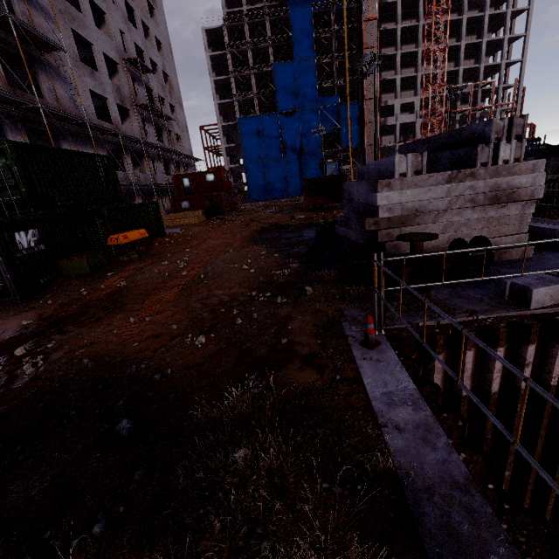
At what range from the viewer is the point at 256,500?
2385 mm

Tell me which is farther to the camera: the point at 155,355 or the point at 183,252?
the point at 183,252

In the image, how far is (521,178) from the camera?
6703 millimetres

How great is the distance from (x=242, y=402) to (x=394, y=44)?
7525cm

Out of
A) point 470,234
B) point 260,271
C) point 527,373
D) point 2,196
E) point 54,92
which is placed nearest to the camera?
point 527,373

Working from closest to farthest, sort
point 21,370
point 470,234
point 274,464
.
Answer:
point 274,464 → point 21,370 → point 470,234

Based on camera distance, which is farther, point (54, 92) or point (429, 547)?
point (54, 92)

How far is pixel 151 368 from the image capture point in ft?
15.2

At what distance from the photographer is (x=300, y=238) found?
13695 mm

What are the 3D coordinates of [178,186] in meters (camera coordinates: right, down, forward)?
(-11.92, -10.99, 33.03)

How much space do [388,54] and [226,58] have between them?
103 feet

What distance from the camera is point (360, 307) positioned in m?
5.73

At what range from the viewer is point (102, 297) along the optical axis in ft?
28.7

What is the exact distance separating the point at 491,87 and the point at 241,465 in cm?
7814

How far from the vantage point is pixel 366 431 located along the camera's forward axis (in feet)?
9.26

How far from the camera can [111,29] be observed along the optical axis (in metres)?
26.9

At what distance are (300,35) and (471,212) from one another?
61.0 m

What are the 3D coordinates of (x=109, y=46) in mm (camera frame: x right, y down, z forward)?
(-15927, -21822, 26203)

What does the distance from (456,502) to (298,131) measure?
2419 inches

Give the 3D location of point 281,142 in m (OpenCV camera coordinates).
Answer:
(0.45, -28.27, 57.81)

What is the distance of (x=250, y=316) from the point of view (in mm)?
6020

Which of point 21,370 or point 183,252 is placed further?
point 183,252

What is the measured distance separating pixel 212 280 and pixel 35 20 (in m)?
23.2
